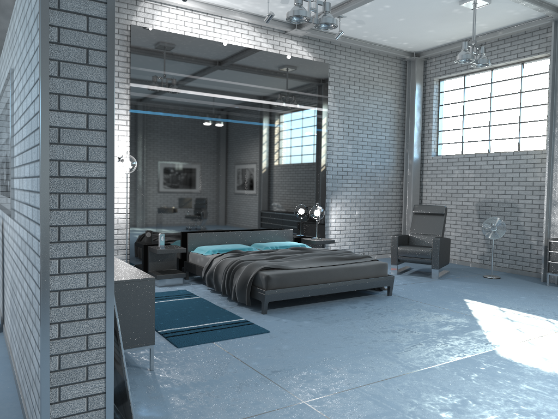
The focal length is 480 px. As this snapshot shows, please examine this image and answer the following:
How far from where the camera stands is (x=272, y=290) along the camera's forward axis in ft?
16.8

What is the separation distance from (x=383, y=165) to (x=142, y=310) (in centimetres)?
684

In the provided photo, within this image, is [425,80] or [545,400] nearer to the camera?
[545,400]

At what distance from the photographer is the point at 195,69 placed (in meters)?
7.04

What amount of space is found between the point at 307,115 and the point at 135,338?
556cm

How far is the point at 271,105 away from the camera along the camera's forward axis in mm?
7761

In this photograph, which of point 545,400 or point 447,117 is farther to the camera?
point 447,117

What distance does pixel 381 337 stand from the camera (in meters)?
4.40

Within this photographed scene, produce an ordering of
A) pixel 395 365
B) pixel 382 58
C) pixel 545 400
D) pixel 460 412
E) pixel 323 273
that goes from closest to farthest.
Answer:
pixel 460 412, pixel 545 400, pixel 395 365, pixel 323 273, pixel 382 58

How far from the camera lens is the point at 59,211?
6.98 ft

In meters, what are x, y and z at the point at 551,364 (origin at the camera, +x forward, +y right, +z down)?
(3.80, 2.14, 1.21)

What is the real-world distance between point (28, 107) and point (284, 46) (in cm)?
610

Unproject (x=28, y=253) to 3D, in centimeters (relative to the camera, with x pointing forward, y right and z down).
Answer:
(256, -132, 23)

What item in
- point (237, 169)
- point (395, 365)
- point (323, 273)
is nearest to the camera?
point (395, 365)

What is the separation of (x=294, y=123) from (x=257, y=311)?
3798mm

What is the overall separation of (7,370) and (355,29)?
274 inches

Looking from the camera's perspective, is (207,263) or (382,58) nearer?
(207,263)

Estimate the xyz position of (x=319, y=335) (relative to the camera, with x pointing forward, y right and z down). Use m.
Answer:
(4.43, 0.37, 1.15)

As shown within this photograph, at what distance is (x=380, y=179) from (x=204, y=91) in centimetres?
396

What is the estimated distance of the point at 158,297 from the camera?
18.8 ft

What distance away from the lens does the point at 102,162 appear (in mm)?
2215

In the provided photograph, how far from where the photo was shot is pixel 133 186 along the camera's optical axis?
663 cm

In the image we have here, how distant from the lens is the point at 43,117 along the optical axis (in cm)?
207
